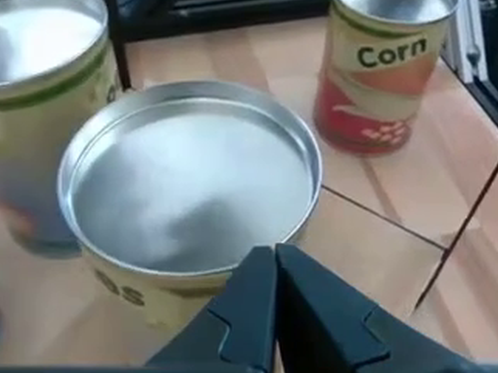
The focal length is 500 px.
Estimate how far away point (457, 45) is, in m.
0.354
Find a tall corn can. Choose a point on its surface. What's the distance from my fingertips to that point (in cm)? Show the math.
Where the fingertips would meet: at (271, 267), depth ≈ 11.0 cm
Tall corn can: at (393, 5), depth ≈ 23.8 cm
Forward = object depth - fingertip depth = 23.8 - 11.0 = 12.8 cm
Right of the fingertips ≈ 7.1 cm
Down from the fingertips ≈ -10.2 cm
Distance = √(forward² + right² + down²) = √(12.8² + 7.1² + (-10.2)²) = 17.8 cm
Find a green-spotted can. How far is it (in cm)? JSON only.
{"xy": [11, 61], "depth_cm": 15.2}
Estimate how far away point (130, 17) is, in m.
0.367
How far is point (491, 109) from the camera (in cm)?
32.8
